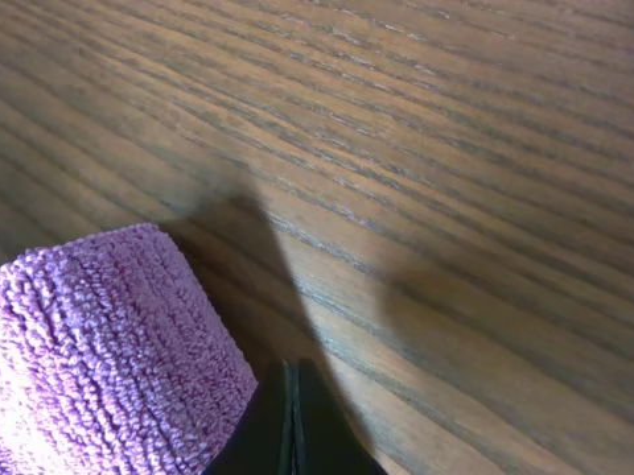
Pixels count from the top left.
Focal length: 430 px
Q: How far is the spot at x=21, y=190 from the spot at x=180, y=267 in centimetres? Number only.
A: 8.6
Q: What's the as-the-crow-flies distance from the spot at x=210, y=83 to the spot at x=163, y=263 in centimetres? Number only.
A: 6.4
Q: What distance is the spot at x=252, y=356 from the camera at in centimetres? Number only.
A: 14.0
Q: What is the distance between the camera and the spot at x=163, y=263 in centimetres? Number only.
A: 12.0
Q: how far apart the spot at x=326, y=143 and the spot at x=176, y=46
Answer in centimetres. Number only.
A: 6.4
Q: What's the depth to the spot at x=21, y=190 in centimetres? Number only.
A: 15.8
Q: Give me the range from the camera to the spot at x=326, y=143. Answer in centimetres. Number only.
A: 13.5
